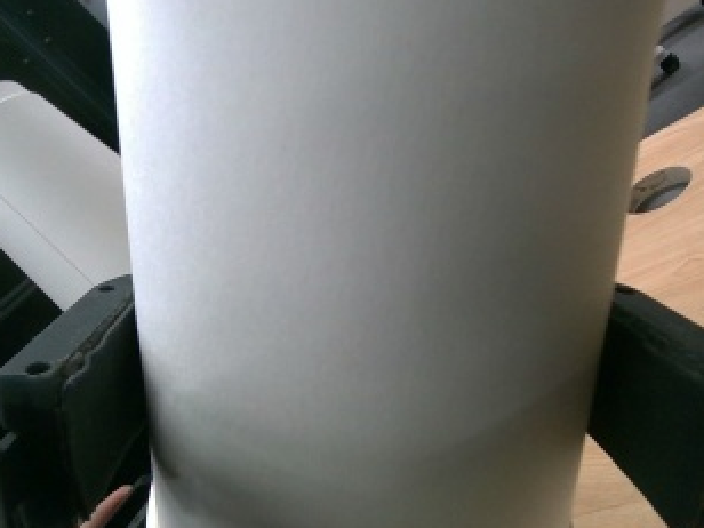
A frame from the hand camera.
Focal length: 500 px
### From the camera, how far is the spot at [142, 302]?
70 mm

### When you look at this picture and think about how far things are from the camera, which would you say is nearer, the spot at [622, 430] or the spot at [428, 62]?
the spot at [428, 62]

### Guess how far the spot at [446, 465] is from the lens.
67 mm

### Camera-to-spot at [200, 453] range?
69 mm

### Is the spot at [538, 339] nearer than 27 mm to the camera or not? (yes/no)
no

### Depth of the spot at [3, 300] from the viewer?
1204 mm

### How much is the distance from the spot at [200, 453] to the spot at [142, 302]?
23 mm

